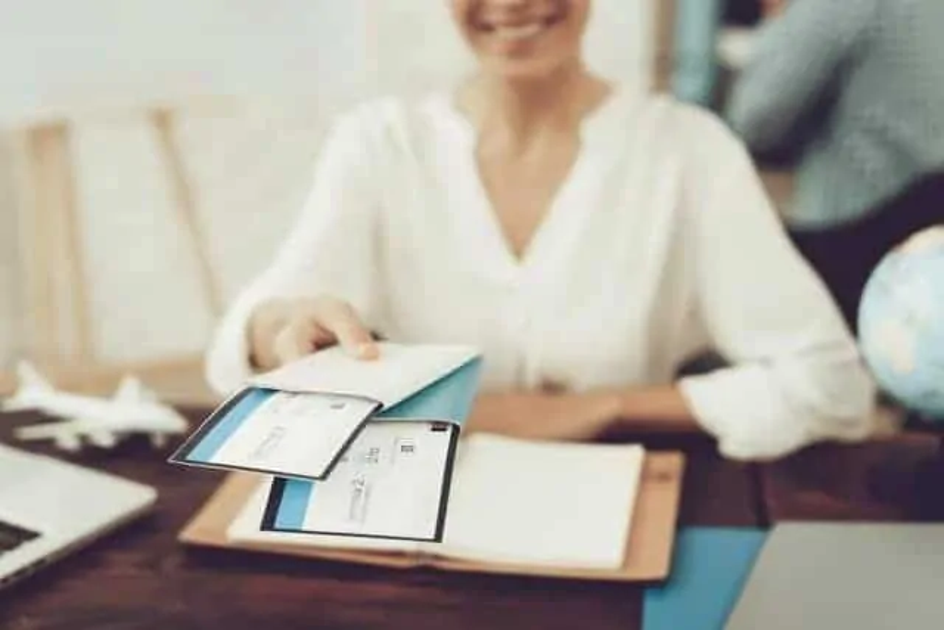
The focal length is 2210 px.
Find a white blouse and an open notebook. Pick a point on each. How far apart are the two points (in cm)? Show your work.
White blouse: at (580, 272), depth ~ 205.4 cm
Open notebook: at (508, 508), depth ~ 174.6 cm
Gap across the image ~ 20.5 cm
Depth gap = 205.4 - 174.6 = 30.8 cm
Total distance = sqrt(gap across the image**2 + depth gap**2) = sqrt(20.5**2 + 30.8**2) = 37.0 cm
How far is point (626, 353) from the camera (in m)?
2.065
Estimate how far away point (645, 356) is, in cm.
209.1
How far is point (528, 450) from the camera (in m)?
1.844
